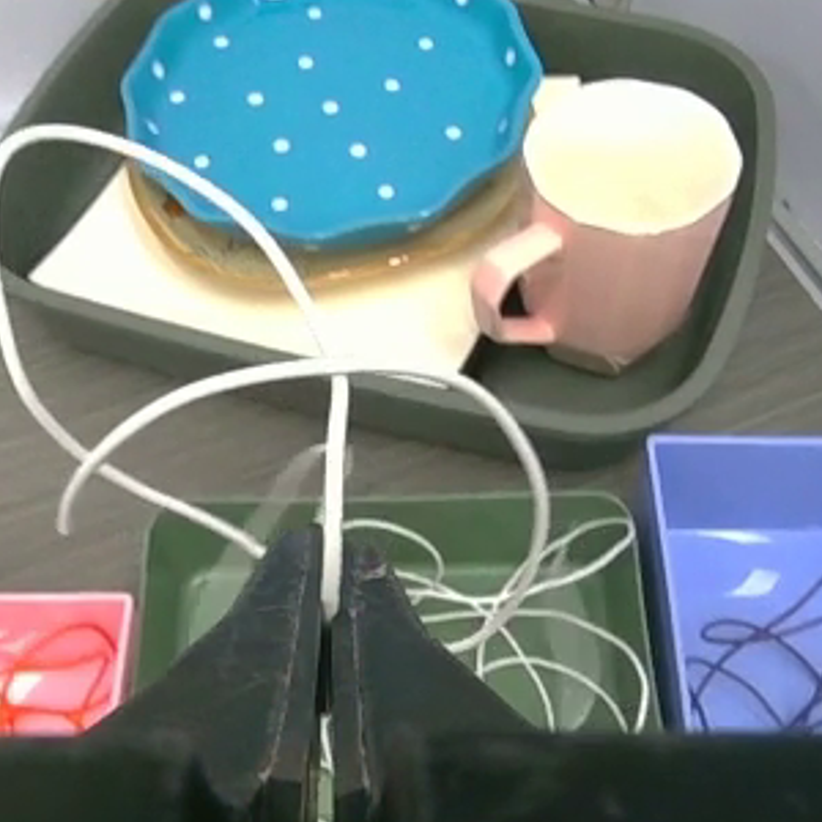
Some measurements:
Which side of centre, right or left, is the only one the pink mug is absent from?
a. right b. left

b. left

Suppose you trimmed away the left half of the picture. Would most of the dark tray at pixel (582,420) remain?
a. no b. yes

b. yes

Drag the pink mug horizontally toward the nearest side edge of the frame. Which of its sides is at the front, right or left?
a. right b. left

a. right

